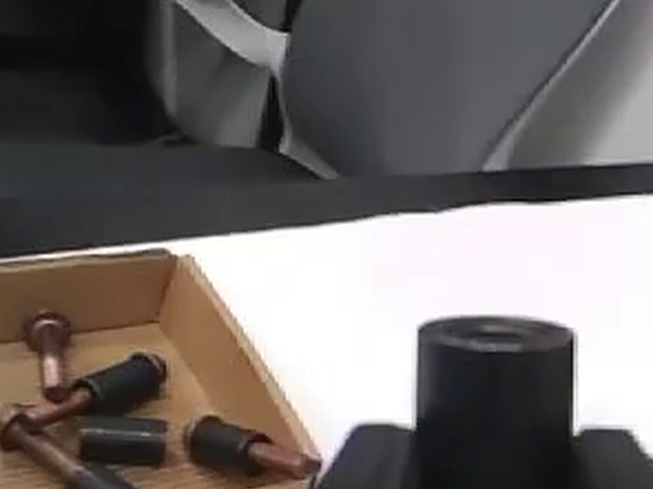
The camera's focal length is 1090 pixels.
Input: which one is more distant the point at (83, 56) or the black sleeve at (494, 392)
Output: the point at (83, 56)
Input: I want to know how far the point at (397, 198) is from the camera. (in cm)
Output: 72.1 cm
Input: Camera-wise, the point at (634, 333) or the point at (71, 328), which is closer?
Output: the point at (71, 328)
